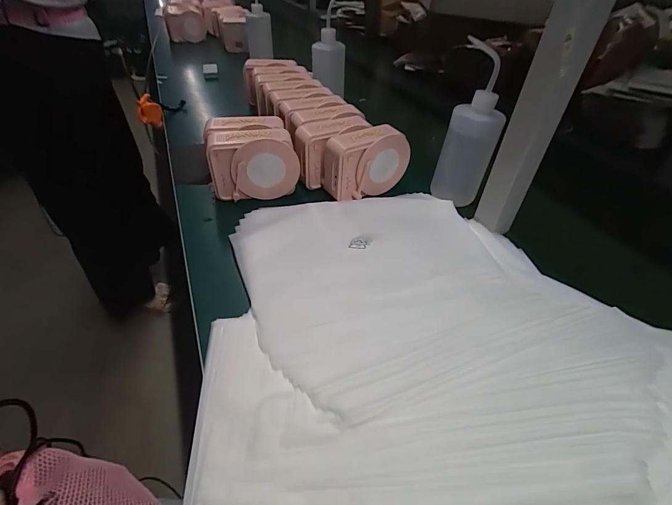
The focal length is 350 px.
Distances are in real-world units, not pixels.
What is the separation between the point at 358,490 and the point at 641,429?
0.660 ft

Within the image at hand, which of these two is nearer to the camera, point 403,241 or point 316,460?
point 316,460

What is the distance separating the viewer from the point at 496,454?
0.246 meters

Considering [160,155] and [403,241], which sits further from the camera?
[160,155]

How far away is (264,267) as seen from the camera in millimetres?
444

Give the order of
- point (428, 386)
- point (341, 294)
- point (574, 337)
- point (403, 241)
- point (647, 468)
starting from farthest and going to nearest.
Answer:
point (403, 241)
point (341, 294)
point (574, 337)
point (428, 386)
point (647, 468)

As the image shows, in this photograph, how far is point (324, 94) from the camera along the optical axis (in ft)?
2.178

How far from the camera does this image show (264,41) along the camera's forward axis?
3.604 ft

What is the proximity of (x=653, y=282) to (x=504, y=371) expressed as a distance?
305 millimetres

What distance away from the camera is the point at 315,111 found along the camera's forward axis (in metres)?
0.615

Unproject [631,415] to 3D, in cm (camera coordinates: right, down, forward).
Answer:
(21.1, 11.7, 25.2)

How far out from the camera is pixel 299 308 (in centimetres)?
39.5

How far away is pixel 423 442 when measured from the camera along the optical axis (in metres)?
0.264

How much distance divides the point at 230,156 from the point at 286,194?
0.350 feet

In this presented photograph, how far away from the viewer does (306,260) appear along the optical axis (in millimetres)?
457

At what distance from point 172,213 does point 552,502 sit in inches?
53.70

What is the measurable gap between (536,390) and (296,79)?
695 millimetres

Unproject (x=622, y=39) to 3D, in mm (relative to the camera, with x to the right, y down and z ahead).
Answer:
(645, -479, 792)

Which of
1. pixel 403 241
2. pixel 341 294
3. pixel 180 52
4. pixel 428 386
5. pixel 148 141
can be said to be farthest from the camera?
pixel 180 52

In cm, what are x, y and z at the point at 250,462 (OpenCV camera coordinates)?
(-6.8, 16.8, 28.3)

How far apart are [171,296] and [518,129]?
123.9 cm

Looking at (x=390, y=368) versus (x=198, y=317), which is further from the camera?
(x=198, y=317)

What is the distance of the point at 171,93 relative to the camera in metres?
1.413
